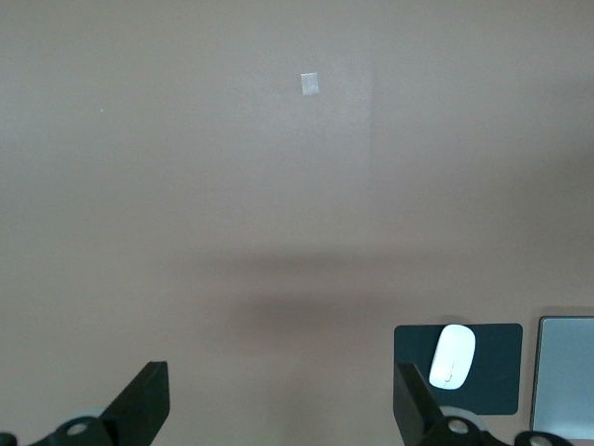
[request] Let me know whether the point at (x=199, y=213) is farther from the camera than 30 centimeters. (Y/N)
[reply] Y.
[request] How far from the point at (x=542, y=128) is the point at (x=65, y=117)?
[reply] 72.9 centimeters.
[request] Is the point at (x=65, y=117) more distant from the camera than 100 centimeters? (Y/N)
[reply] N.
